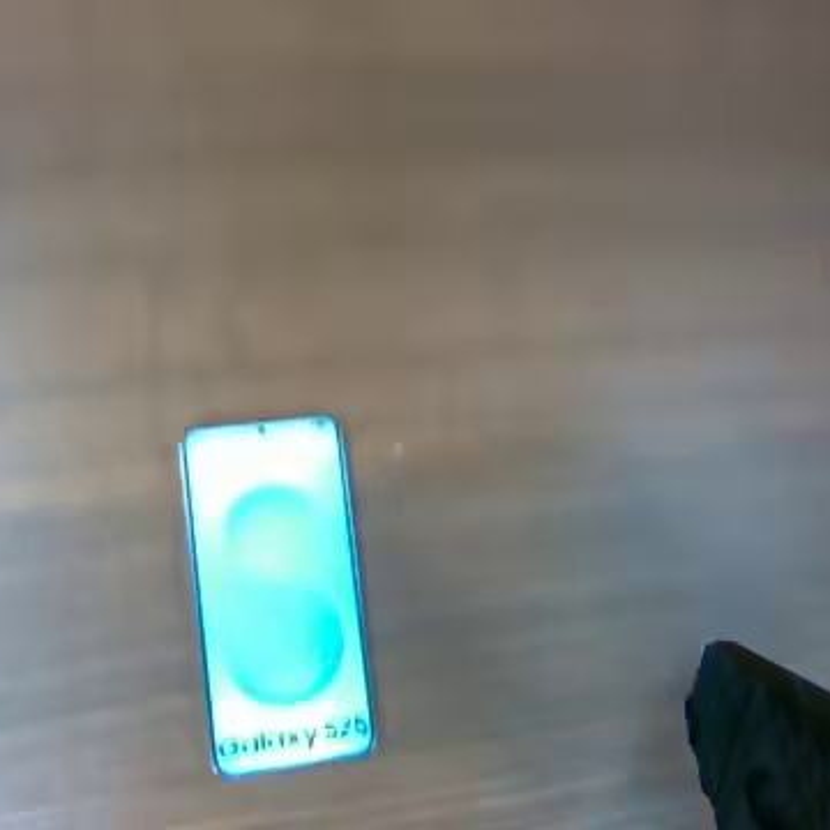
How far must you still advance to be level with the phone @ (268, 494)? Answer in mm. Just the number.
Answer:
218
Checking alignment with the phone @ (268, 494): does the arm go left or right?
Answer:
left
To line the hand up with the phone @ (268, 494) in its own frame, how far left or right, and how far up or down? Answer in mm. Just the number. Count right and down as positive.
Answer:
[-29, 108]
